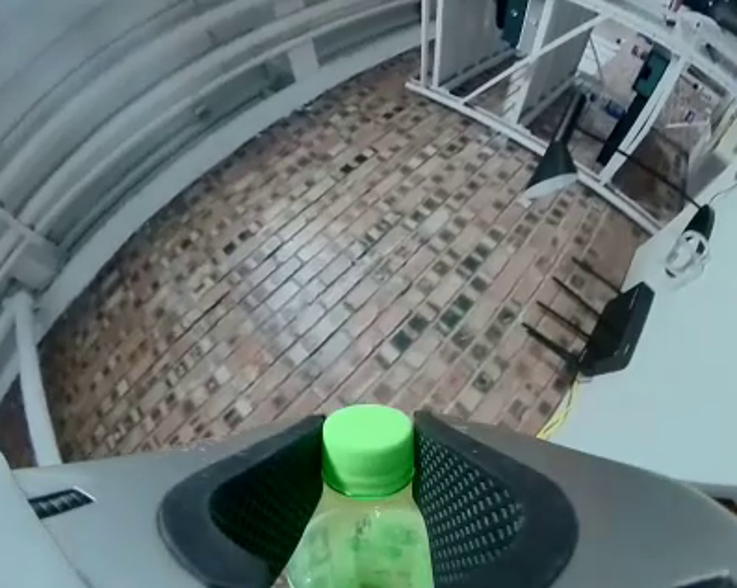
The camera is separated from point x=511, y=28 by 74.0 cm.
The camera is separated from point x=136, y=306 by 97.2 cm.
The distance between the lens and point x=555, y=78 is 107.1 cm.
When point x=125, y=303 and point x=594, y=299 are compared by distance to the camera, the closer is point x=594, y=299.
Along the optical axis, point x=229, y=39 is offset behind point x=578, y=321 by 46.1 cm.
Point x=555, y=78 and point x=229, y=39 sit about 193.0 cm from each other.
